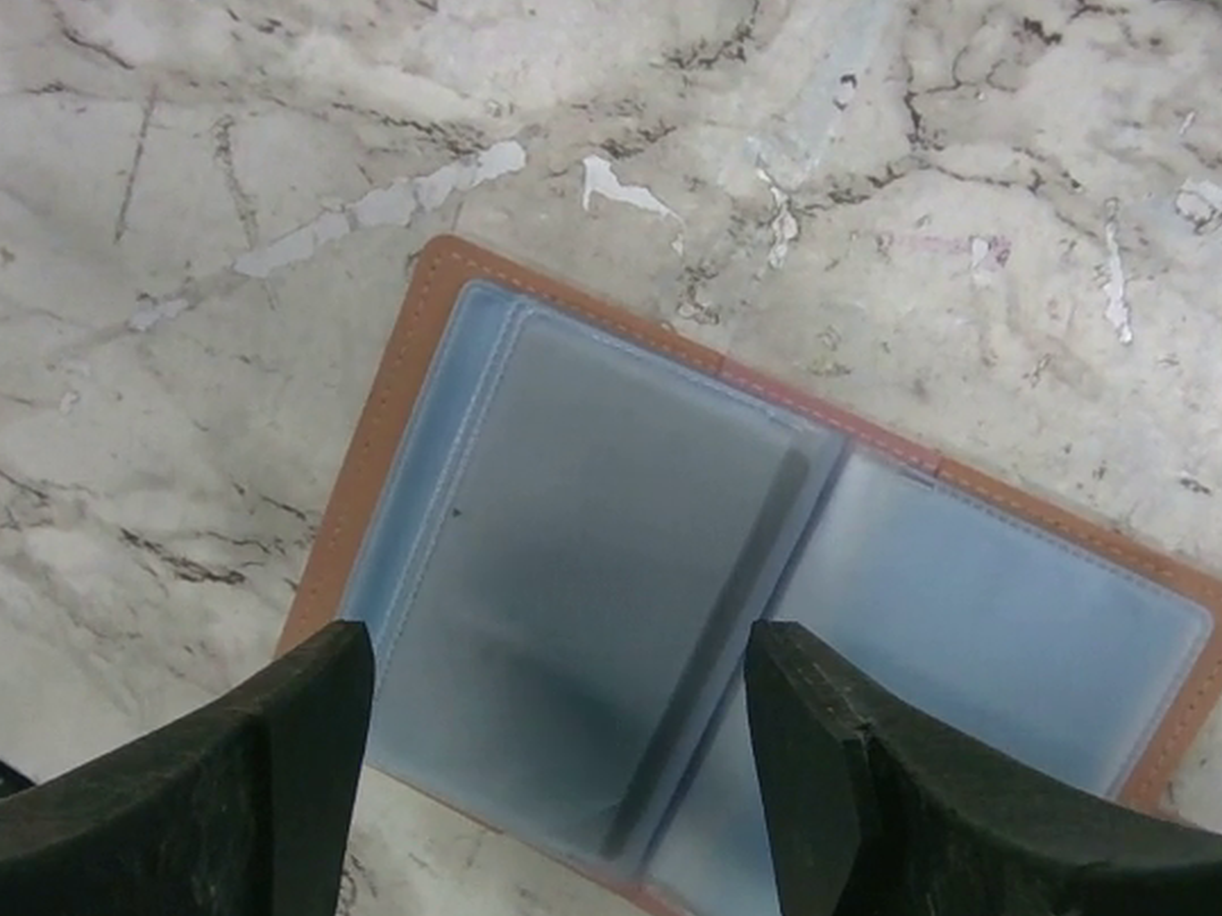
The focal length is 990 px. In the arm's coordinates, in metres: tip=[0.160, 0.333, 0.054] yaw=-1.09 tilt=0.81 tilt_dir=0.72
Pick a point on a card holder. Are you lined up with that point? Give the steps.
Card holder: at (635, 538)
Spot straight below the gripper: (615, 599)
Gap right in the picture ≈ 0.005 m
Gap up in the picture ≈ 0.012 m
Picture right, in the arm's axes = (cos(yaw), sin(yaw)) = (cos(-1.09), sin(-1.09)) = (0.462, -0.887)
Picture up, in the arm's axes = (-sin(yaw), cos(yaw)) = (0.887, 0.462)
Move = gap right × picture right + gap up × picture up = 0.005 × (0.462, -0.887) + 0.012 × (0.887, 0.462) = (0.013, 0.001) m
New position = tip + move = (0.160, 0.333) + (0.013, 0.001) = (0.173, 0.334) m
Length of the move = √(0.013² + 0.001²) = 0.013 m
Lined up (within 0.02 m)? 0.013 < 0.02, so yes
